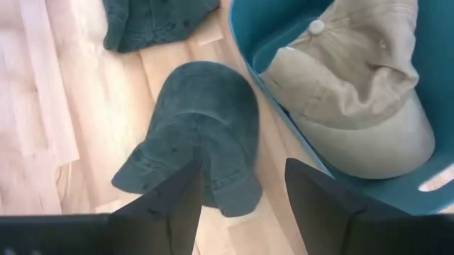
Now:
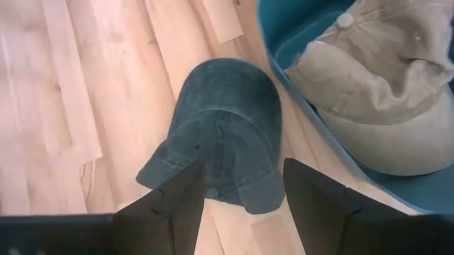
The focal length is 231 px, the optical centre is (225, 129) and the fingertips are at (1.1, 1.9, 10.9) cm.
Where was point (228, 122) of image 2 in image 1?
[204, 125]
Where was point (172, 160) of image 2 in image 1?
[149, 163]
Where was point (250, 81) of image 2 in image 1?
[227, 85]
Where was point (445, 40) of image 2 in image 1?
[409, 49]
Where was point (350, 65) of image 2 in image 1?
[319, 71]
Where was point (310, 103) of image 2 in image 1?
[283, 108]
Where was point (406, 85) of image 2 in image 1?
[372, 91]
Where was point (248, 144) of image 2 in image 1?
[224, 147]
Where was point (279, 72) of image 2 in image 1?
[254, 77]
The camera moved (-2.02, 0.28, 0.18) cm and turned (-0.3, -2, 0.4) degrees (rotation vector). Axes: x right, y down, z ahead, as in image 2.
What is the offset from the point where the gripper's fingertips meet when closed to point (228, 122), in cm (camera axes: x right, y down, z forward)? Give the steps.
Match in image 1: (204, 125)
Lens distortion: small
Corrected for the turn = (204, 125) rotated by (0.3, 2, -0.4) degrees = (212, 124)
Parallax in x = 212 - 228 = -16 px
Pixels from centre = 212 - 225 = -13 px
Depth = (focal length * move right - pixels from centre * move ahead) / parallax = (231 * (-2.02) - (-13) * 0.18) / (-16) = (-466.62 - (-2.34)) / (-16) = -464.28 / (-16) = 29.0 cm
Right of the camera = (x - centre x) * depth / focal length = (228 - 225) * 29.0 / 231 = 0.4 cm
Down from the camera = (y - centre y) * depth / focal length = (122 - 129) * 29.0 / 231 = -0.9 cm
Offset = (right, down, depth) - fingertips = (0.4, -0.9, 29.0) - (1.1, 1.9, 10.9) = (-0.7, -2.8, 18.1) cm
Between the fingers? no
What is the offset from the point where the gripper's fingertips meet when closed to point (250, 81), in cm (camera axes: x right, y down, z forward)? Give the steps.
Match in image 1: (227, 85)
Lens distortion: small
Corrected for the turn = (227, 85) rotated by (0.3, 2, -0.4) degrees = (235, 84)
Parallax in x = 235 - 250 = -15 px
Pixels from centre = 235 - 225 = 10 px
Depth = (focal length * move right - pixels from centre * move ahead) / parallax = (231 * (-2.02) - 10 * 0.18) / (-15) = (-466.62 - 1.8) / (-15) = -468.42 / (-15) = 31.2 cm
Right of the camera = (x - centre x) * depth / focal length = (250 - 225) * 31.2 / 231 = 3.4 cm
Down from the camera = (y - centre y) * depth / focal length = (81 - 129) * 31.2 / 231 = -6.5 cm
Offset = (right, down, depth) - fingertips = (3.4, -6.5, 31.2) - (1.1, 1.9, 10.9) = (2.3, -8.4, 20.3) cm
Between the fingers? no
